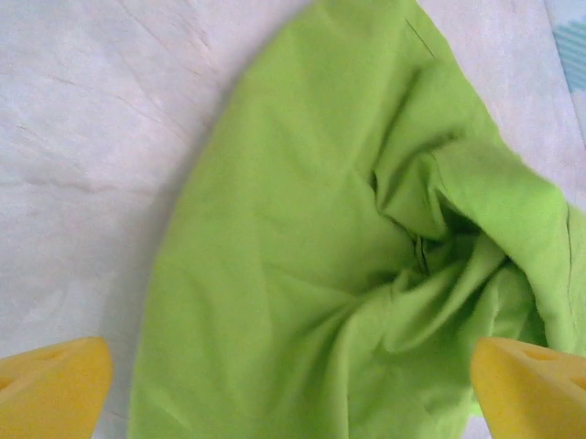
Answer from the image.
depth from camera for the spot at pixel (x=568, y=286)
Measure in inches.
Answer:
about 9.3 in
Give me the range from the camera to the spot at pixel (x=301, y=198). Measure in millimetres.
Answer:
about 227 mm
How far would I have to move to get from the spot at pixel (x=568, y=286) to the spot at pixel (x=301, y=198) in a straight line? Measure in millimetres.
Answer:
about 188 mm
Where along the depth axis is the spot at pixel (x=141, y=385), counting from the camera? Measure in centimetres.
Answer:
about 15.3 cm
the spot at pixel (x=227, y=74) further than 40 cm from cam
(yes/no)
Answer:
no
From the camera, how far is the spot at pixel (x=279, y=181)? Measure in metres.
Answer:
about 0.216 m
